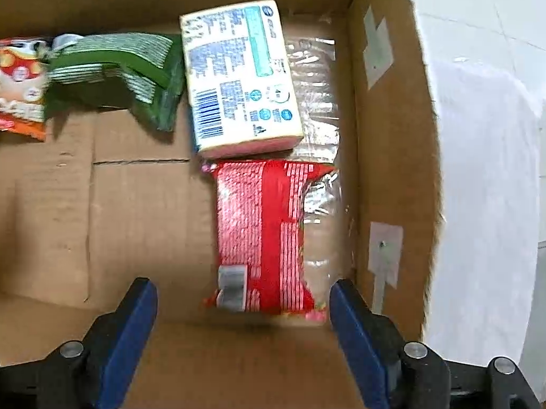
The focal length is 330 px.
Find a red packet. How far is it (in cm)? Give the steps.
Location: (260, 195)
Opposite edges: (269, 160), (269, 313)
Size in pixels = 313 - 160 = 153 px
Actual size ≈ 9.0 cm
Depth = focal length · actual size / size in pixels = 330 · 9.0 / 153 = 19.4 cm
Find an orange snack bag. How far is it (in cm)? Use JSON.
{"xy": [9, 103], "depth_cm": 20.1}
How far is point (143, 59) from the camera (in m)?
0.198
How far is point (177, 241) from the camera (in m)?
0.227
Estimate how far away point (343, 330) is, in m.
0.095
